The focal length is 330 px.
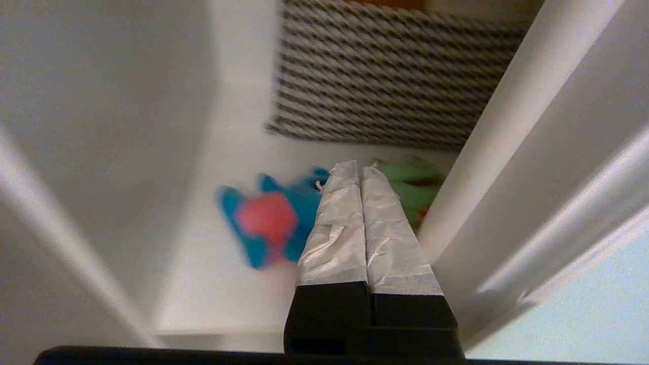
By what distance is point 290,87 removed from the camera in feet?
1.968

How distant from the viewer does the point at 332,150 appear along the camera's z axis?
0.620 m

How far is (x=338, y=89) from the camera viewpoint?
1.948ft

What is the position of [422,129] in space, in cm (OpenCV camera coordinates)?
(18.7, -11.4, 64.0)

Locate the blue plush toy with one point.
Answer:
[263, 222]

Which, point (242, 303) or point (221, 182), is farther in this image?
point (221, 182)

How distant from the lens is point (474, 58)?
57.0 cm

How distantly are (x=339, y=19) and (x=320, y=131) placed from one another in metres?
0.195

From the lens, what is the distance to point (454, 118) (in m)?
0.629

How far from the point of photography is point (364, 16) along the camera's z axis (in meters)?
0.537

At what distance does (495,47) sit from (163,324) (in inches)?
25.44

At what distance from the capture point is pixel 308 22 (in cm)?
54.2

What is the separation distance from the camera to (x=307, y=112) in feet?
2.012

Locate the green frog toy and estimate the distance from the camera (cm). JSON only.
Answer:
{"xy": [413, 185], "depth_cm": 45.0}

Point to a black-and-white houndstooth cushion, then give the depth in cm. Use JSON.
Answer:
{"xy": [385, 76], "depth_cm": 58.4}

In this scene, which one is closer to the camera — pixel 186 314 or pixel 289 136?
pixel 186 314

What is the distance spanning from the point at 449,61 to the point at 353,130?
208mm

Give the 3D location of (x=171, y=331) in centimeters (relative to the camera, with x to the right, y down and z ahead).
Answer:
(-17.1, 15.8, 35.7)

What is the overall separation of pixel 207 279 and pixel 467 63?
21.43 inches

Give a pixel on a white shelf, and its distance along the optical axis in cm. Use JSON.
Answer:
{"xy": [203, 283], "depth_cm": 39.8}
